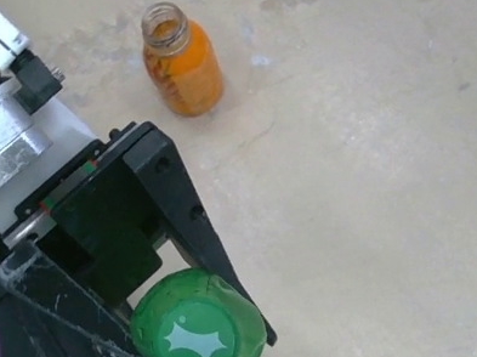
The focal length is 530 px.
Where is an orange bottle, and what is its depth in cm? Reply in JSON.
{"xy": [180, 60], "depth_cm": 45.0}
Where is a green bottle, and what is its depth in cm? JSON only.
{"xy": [198, 324], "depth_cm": 17.4}
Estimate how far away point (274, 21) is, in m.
0.536
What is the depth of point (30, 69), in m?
0.185
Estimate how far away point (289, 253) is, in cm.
48.7
